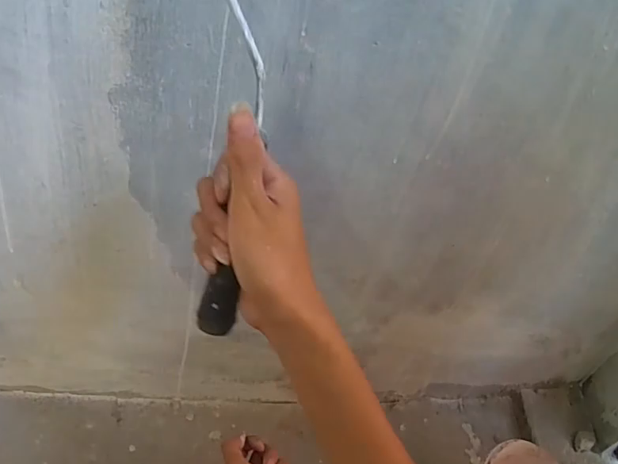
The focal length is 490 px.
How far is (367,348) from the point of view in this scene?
627mm

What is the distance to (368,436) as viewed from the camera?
0.970ft

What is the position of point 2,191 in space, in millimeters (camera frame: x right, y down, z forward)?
(-265, -45, 371)

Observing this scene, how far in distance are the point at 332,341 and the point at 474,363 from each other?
50.2 centimetres

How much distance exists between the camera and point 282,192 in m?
0.307

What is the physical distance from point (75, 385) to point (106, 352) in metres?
0.098

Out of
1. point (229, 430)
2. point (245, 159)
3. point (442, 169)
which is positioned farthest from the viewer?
point (229, 430)

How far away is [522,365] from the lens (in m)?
0.762

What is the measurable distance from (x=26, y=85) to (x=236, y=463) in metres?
0.383

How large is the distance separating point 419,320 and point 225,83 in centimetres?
39.3

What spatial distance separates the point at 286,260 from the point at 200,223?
0.223 feet

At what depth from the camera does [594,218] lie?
532 millimetres

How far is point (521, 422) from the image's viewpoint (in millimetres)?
769

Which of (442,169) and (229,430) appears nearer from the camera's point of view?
(442,169)

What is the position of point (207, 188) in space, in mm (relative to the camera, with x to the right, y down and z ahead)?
(-65, -29, 315)

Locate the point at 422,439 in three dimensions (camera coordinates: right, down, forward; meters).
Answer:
(0.196, 0.318, 0.723)

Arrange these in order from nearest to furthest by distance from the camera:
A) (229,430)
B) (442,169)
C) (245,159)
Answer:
(245,159) < (442,169) < (229,430)

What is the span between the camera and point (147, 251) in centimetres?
45.6

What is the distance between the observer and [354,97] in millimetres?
388

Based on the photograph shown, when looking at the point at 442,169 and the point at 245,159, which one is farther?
the point at 442,169

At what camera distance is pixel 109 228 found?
0.428 meters

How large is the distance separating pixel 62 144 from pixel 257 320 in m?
0.217
